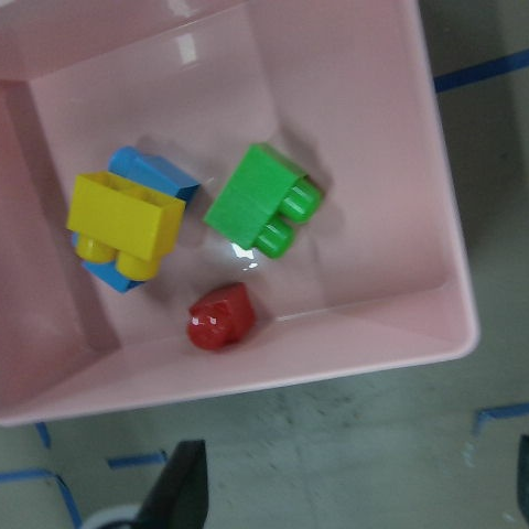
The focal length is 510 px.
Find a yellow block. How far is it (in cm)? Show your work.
Pixel: (125, 220)
Edges: (106, 262), (136, 183)
Span in the image = √((136 - 106)² + (262 - 183)²) = 85 px
True span ≈ 5.7 cm
Distance = focal length × true span / span in the image = 510 × 5.7 / 85 = 34.2 cm
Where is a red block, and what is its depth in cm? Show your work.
Pixel: (223, 316)
Edges: (187, 329), (252, 307)
Span in the image = √((252 - 187)² + (329 - 307)²) = 69 px
True span ≈ 5.1 cm
Distance = focal length × true span / span in the image = 510 × 5.1 / 69 = 37.7 cm
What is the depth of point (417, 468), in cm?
40.3
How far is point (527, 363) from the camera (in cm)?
36.7
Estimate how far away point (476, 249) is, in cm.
35.4
